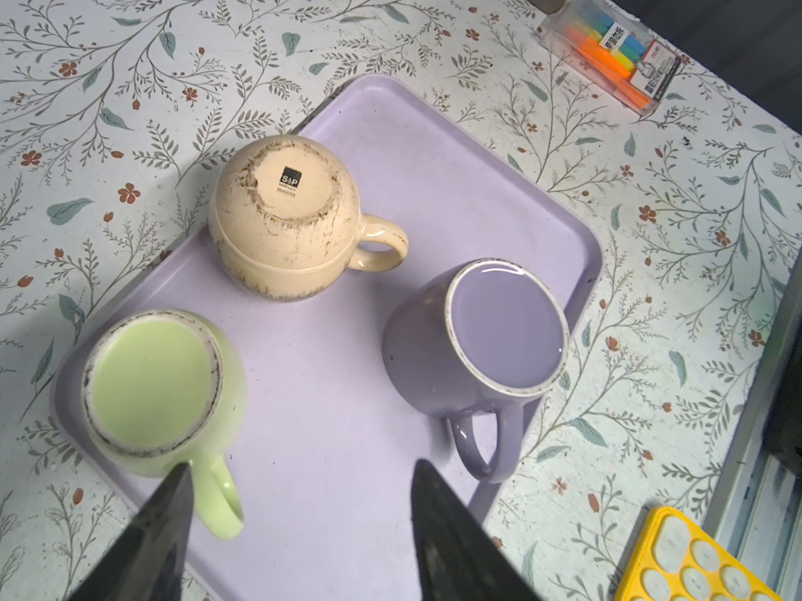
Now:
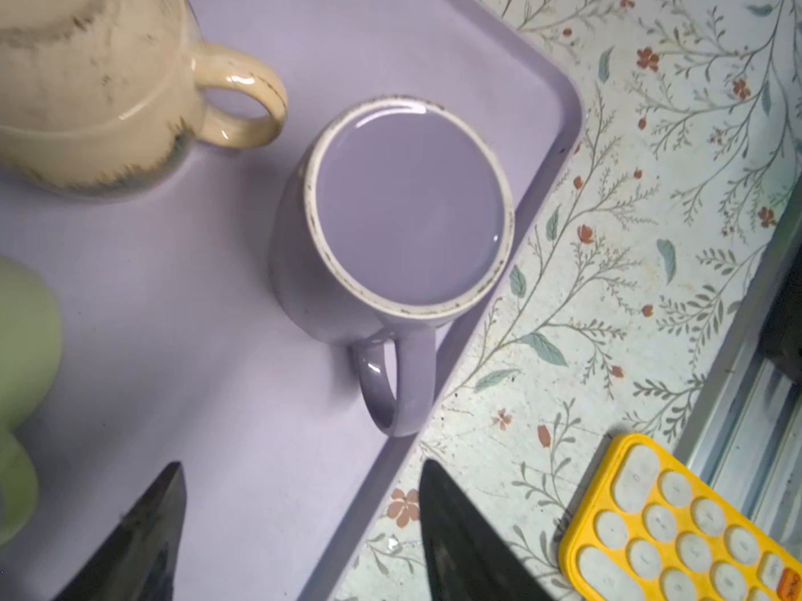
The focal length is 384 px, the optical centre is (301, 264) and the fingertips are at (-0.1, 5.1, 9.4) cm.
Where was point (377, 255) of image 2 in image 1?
[488, 354]
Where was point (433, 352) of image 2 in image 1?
[520, 421]
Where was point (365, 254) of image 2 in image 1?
[481, 353]
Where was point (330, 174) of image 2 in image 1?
[461, 305]
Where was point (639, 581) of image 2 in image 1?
out of view
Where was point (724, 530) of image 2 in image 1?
[750, 594]
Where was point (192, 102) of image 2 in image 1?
[353, 248]
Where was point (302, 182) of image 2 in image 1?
[441, 308]
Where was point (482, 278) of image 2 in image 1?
[553, 373]
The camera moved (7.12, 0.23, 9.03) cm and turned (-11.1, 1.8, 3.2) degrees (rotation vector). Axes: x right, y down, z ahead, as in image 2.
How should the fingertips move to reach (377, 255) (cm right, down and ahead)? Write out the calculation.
Same point in image 1: (488, 354)
Lens distortion: small
With the camera's turn undone = (488, 354) rotated by (11.1, -1.8, -3.2) degrees = (472, 268)
Disparity in x = 472 - 377 = 95 px
Pixels from centre = 472 - 301 = 171 px
Depth = (focal length * move right - pixels from centre * move ahead) / disparity = (384 * 7.12 - 171 * 9.03) / 95 = (2734.08 - 1544.13) / 95 = 1189.95 / 95 = 12.5 cm
Right of the camera = (x - centre x) * depth / focal length = (377 - 301) * 12.5 / 384 = 2.5 cm
Down from the camera = (y - centre y) * depth / focal length = (255 - 264) * 12.5 / 384 = -0.3 cm
Offset = (right, down, depth) - fingertips = (2.5, -0.3, 12.5) - (-0.1, 5.1, 9.4) = (2.6, -5.4, 3.1) cm
If I closed now, would that point be between the fingertips? no
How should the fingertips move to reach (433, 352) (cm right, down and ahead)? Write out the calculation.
Same point in image 1: (520, 421)
Lens distortion: small
With the camera's turn undone = (520, 421) rotated by (11.1, -1.8, -3.2) degrees = (499, 327)
Disparity in x = 499 - 433 = 66 px
Pixels from centre = 499 - 301 = 198 px
Depth = (focal length * move right - pixels from centre * move ahead) / disparity = (384 * 7.12 - 198 * 9.03) / 66 = (2734.08 - 1787.94) / 66 = 946.14 / 66 = 14.3 cm
Right of the camera ~ 4.9 cm
Down from the camera ~ 3.0 cm
Offset = (right, down, depth) - fingertips = (4.9, 3.0, 14.3) - (-0.1, 5.1, 9.4) = (5.0, -2.1, 4.9) cm
If I closed now, would that point be between the fingertips? no
